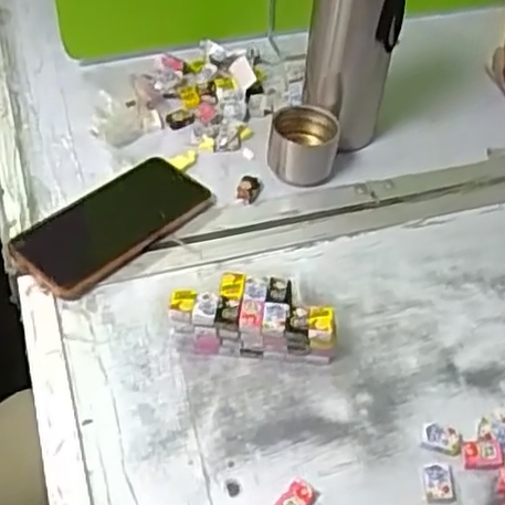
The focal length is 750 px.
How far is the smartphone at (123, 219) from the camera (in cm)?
63.4
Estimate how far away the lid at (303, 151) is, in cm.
69.7
